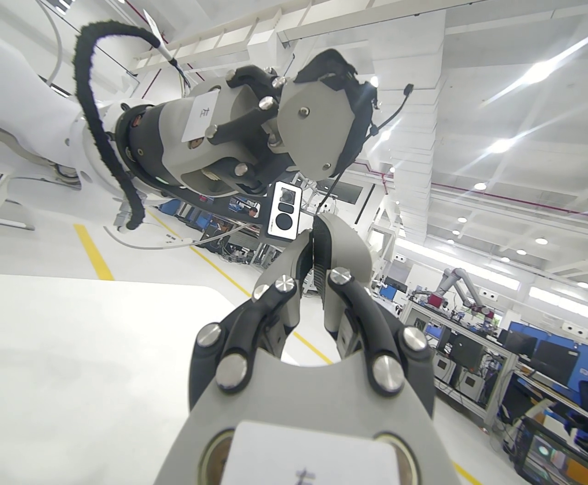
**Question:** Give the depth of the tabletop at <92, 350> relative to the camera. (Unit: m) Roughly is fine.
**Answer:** The camera is 0.34 meters from the tabletop at <92, 350>.

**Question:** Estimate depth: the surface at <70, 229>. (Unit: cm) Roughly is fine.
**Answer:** Depth: 212 centimeters.

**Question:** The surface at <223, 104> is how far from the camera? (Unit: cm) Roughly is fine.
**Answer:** The surface at <223, 104> sits about 12 centimeters away.

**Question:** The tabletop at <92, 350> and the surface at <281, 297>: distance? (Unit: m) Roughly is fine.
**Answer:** Roughly 0.47 meters in a straight line.

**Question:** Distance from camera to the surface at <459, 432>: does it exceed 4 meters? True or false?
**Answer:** false

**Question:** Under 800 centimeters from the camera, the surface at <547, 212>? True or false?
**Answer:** true

